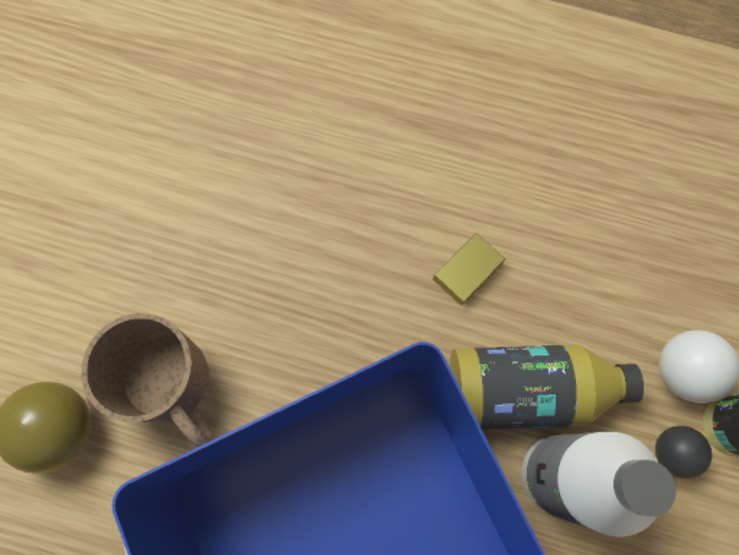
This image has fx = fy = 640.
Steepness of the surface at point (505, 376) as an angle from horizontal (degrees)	10
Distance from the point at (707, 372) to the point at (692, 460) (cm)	6.6
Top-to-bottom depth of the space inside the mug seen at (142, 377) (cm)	6.5
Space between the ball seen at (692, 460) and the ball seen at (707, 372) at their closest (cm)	1.9
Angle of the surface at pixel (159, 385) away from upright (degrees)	90
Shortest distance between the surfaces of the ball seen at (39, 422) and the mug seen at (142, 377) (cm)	1.8
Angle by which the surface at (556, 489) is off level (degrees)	90
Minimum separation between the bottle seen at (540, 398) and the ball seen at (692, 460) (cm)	3.2
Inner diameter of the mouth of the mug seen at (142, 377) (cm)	6.9
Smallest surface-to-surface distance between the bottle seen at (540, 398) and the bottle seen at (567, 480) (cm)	0.6
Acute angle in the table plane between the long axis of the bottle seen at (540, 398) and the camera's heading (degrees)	84
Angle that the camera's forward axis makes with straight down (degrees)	15
